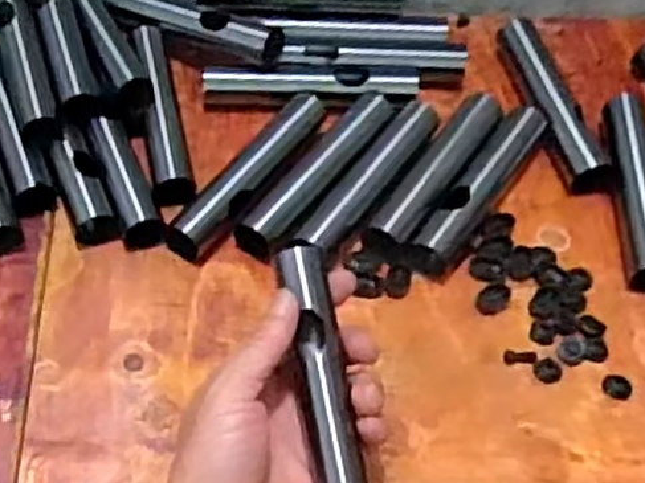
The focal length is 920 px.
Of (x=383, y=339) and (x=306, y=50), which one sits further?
(x=306, y=50)

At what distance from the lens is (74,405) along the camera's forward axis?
1.560 ft

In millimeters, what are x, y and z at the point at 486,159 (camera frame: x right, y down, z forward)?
(95, -48, 584)

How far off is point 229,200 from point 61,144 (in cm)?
10.9

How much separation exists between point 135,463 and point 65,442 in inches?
1.55

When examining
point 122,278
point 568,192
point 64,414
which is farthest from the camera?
point 568,192

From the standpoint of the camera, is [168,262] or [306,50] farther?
[306,50]

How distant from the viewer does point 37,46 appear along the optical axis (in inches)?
22.36

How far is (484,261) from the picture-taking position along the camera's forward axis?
562 millimetres

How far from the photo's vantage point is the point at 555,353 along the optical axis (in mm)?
531

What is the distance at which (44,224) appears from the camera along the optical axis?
0.538m

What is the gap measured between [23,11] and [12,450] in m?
0.291

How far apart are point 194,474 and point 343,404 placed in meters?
0.081

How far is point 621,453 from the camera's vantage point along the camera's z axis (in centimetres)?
50.0

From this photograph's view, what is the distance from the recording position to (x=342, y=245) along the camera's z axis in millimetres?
549

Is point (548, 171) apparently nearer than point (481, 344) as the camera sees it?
No

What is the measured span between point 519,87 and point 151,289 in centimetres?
29.2

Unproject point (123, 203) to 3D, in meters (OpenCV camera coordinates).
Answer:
(-0.117, -0.023, 0.535)

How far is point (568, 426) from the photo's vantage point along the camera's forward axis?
504 mm

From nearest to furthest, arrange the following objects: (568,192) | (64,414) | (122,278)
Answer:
1. (64,414)
2. (122,278)
3. (568,192)

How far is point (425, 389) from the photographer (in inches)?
20.17

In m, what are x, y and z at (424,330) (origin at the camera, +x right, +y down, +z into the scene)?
(0.056, 0.051, 0.536)

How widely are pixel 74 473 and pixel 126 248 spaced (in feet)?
0.476
